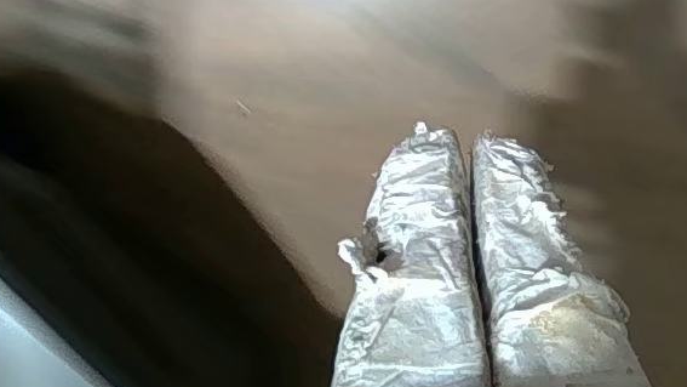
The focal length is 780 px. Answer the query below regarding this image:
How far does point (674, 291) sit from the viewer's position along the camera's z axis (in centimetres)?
56.2

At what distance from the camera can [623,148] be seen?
53.0 cm

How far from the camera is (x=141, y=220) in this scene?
0.597 metres

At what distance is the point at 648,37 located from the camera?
0.504m

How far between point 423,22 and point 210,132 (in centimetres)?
17.1

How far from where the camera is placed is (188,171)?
0.579m

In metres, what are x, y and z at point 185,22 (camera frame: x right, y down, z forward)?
(-0.107, -0.116, 0.541)

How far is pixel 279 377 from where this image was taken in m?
0.613

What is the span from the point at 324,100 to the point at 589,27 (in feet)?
0.609

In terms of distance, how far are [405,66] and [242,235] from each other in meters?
0.176

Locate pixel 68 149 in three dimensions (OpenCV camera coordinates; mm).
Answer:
(-201, -32, 586)

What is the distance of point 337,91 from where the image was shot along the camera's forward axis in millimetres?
543

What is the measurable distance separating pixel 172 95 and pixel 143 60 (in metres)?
0.031

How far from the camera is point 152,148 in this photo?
57.6cm

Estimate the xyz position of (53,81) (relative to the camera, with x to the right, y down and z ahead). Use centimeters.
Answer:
(-20.5, -7.9, 56.9)

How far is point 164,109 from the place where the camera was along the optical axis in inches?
22.26

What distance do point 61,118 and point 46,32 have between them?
0.201 feet

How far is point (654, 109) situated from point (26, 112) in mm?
445
